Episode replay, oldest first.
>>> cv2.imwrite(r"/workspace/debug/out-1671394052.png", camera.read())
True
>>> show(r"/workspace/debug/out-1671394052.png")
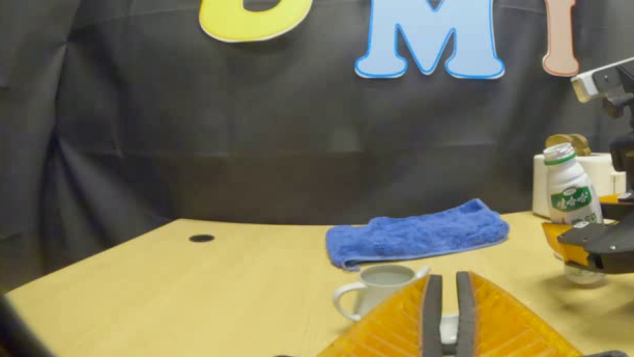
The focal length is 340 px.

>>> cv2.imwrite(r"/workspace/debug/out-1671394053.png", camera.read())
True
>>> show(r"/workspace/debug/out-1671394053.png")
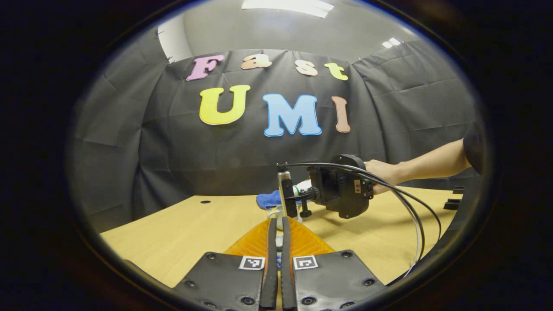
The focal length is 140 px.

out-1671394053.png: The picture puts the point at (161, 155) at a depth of 0.68 m.
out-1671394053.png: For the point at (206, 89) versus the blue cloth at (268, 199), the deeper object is the point at (206, 89).
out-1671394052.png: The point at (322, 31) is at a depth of 0.71 m.
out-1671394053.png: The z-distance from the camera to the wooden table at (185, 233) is 0.28 m.
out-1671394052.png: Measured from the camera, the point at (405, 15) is 0.68 m away.
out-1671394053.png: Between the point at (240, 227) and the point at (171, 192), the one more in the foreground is the point at (240, 227).
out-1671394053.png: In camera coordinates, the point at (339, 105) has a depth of 0.90 m.
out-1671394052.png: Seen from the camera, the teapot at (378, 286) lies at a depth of 0.31 m.
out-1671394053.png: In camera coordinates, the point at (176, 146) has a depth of 0.71 m.
